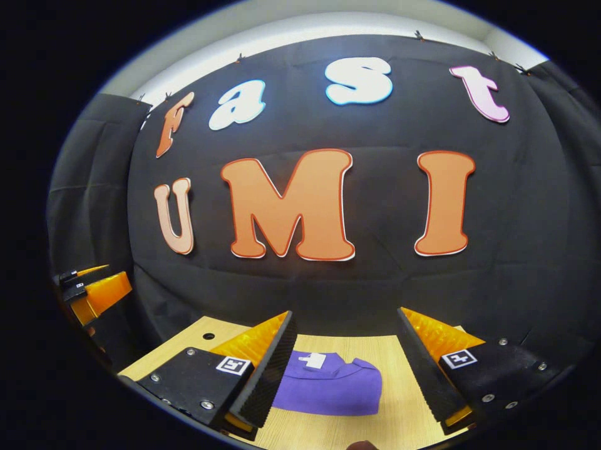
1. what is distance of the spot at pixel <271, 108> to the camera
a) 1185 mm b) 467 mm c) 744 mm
b)
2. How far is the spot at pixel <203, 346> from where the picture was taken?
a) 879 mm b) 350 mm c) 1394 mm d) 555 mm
d)
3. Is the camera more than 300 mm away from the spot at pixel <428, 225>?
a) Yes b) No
a)
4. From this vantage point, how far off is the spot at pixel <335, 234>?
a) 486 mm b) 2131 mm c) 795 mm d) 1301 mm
a)
